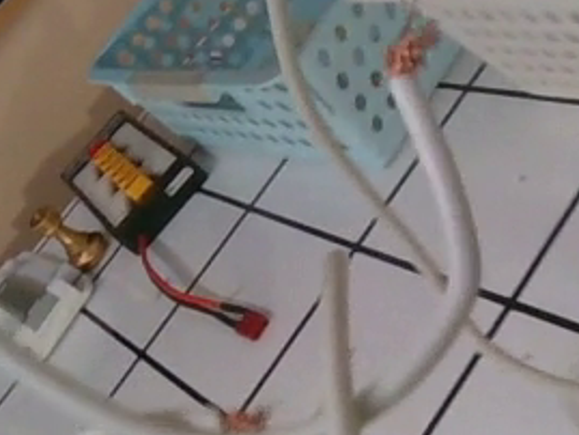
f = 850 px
farther from lens, pixel (459, 22) or pixel (321, 334) = pixel (321, 334)
pixel (401, 22) z distance from camera (centimeters) = 41.2
camera range to pixel (289, 158) (centimeters) = 48.8
viewer distance to pixel (489, 104) (centimeters) = 40.7
direct distance pixel (401, 22)–pixel (61, 233) (centimeters) = 26.3
camera range to pixel (61, 233) (centimeters) = 55.2
